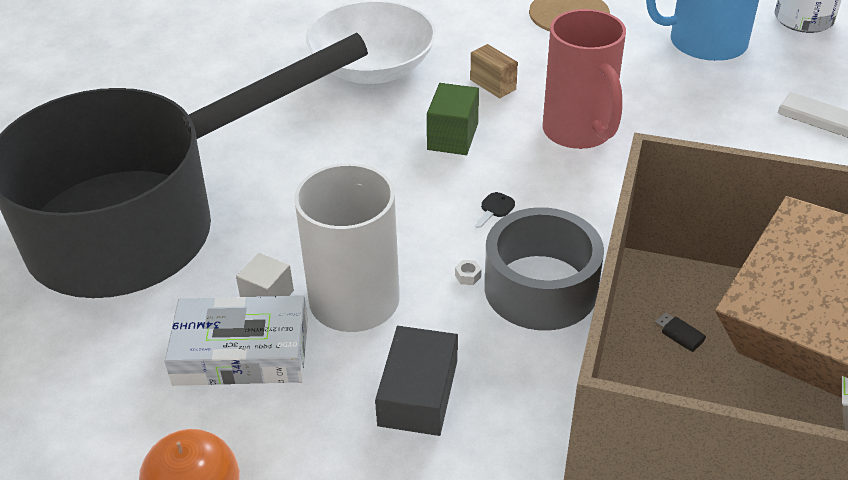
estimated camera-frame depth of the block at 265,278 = 0.800 metres
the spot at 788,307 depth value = 0.658 metres
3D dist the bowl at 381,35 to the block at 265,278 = 0.402 metres
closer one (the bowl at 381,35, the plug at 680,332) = The plug
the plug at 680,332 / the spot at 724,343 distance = 0.036 metres
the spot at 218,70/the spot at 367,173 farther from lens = The spot at 218,70
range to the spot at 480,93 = 1.035 metres
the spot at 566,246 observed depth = 0.839 metres
